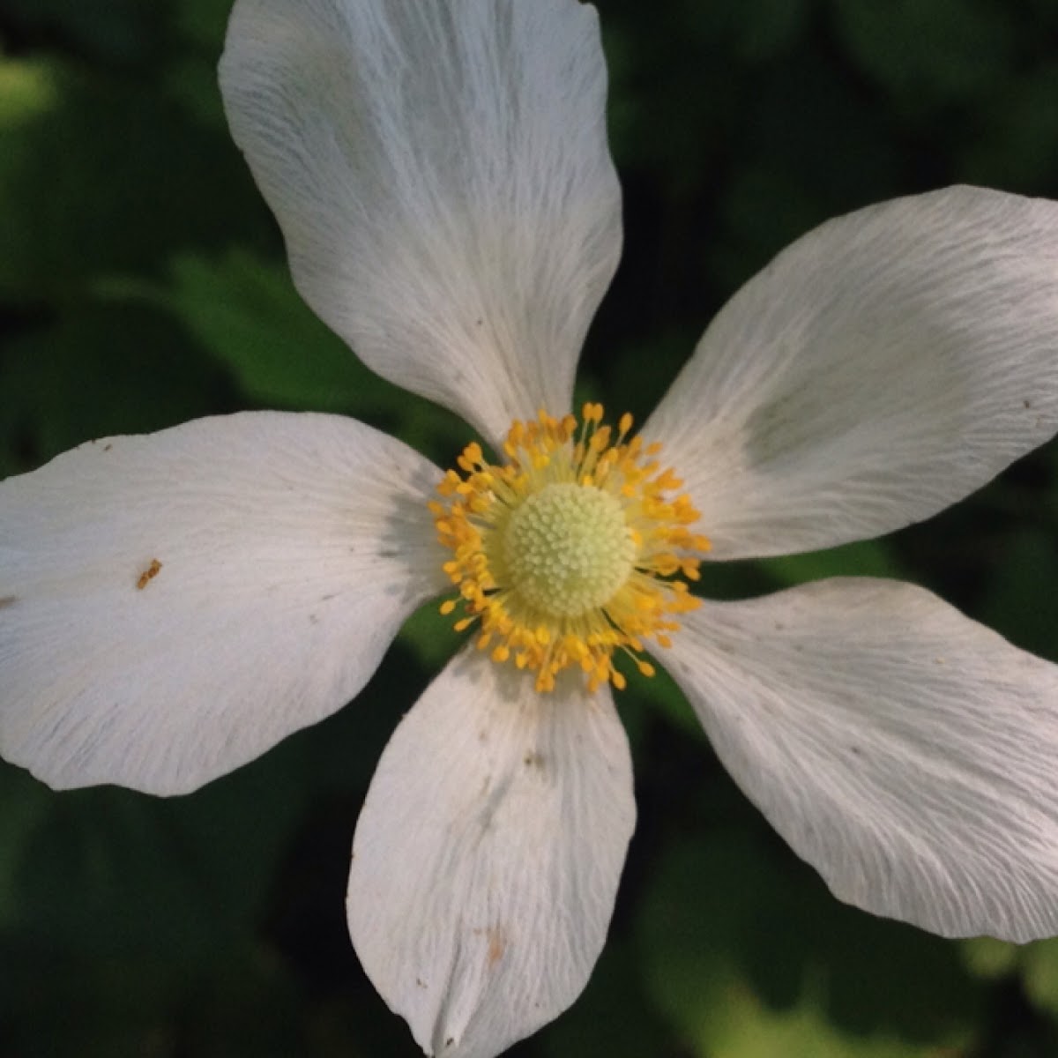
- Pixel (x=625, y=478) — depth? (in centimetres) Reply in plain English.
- 10.8cm or so.
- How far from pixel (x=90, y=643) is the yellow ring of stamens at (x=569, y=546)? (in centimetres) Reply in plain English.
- Around 2.7cm.
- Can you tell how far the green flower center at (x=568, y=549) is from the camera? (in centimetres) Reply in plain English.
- Close to 10.5cm.
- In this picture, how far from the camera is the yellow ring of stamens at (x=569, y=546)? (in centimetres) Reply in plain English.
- Depth: 10.5cm.
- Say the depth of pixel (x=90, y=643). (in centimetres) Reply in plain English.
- 9.6cm.
